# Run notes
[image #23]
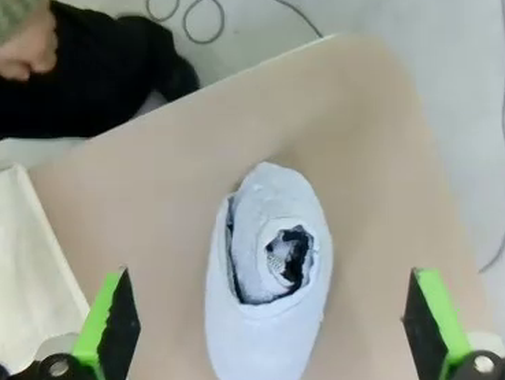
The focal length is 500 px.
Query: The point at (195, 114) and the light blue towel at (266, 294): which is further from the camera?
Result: point at (195, 114)
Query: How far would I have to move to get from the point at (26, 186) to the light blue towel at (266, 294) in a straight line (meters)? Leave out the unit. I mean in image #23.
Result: 0.281
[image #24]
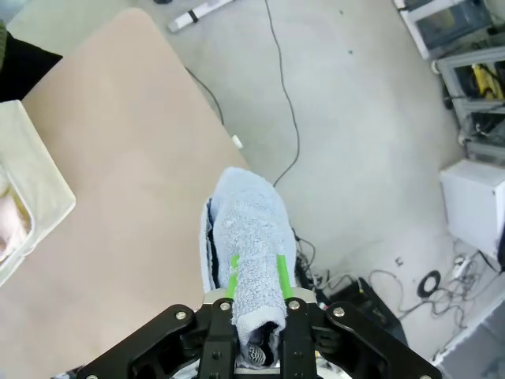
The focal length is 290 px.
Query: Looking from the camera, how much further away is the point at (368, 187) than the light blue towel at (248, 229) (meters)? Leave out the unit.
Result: 1.393
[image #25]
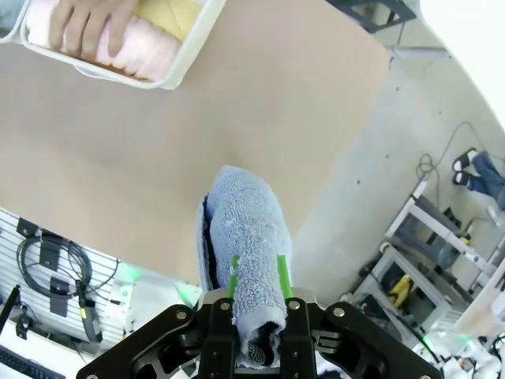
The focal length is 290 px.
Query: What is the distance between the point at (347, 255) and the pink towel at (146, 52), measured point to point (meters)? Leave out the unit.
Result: 1.868
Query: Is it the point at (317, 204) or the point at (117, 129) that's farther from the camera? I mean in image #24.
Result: point at (317, 204)
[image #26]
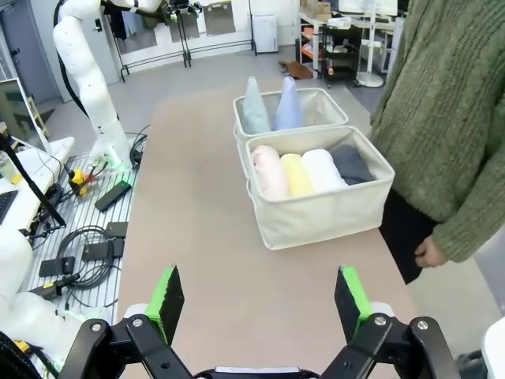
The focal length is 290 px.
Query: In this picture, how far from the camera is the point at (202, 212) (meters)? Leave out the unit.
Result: 0.702
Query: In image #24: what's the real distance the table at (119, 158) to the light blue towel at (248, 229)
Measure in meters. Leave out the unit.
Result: 0.434
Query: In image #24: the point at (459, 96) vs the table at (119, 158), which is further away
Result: point at (459, 96)
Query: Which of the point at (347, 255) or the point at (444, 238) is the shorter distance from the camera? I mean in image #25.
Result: point at (444, 238)
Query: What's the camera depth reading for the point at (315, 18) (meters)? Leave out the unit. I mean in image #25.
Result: 0.410
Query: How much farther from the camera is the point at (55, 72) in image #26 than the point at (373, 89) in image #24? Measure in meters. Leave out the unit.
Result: 2.266
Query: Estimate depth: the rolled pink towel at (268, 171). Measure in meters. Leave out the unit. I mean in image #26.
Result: 0.618
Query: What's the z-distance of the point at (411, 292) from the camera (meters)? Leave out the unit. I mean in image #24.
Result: 1.792
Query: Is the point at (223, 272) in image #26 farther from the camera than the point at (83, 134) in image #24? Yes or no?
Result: yes
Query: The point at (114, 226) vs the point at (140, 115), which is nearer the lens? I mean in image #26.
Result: point at (114, 226)
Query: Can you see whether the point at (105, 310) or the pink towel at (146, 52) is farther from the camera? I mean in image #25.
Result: point at (105, 310)
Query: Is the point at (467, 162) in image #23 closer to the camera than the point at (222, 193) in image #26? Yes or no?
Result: no
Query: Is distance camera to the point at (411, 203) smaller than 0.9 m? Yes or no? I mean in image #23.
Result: yes
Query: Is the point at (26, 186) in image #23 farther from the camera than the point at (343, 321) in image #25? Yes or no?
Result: yes
